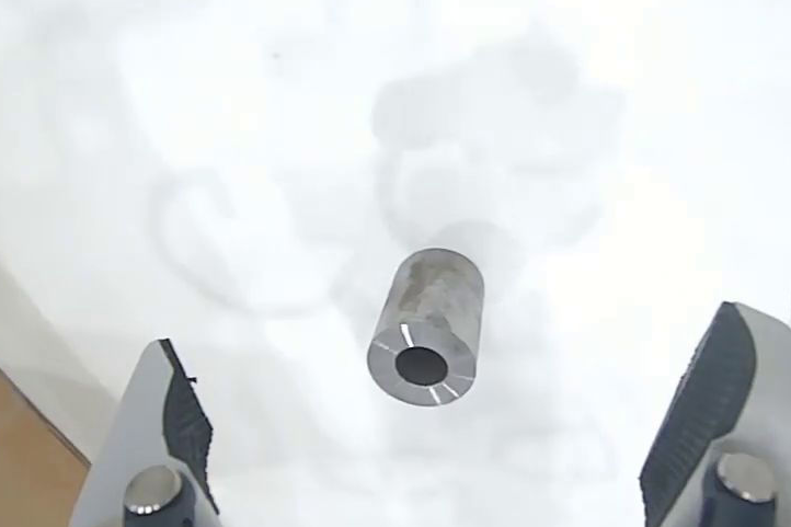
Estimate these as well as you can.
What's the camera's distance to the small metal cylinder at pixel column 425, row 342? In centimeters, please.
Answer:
17 centimeters
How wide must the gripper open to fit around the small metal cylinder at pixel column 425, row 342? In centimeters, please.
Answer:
3 centimeters
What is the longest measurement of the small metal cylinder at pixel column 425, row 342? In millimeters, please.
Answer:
57 millimeters
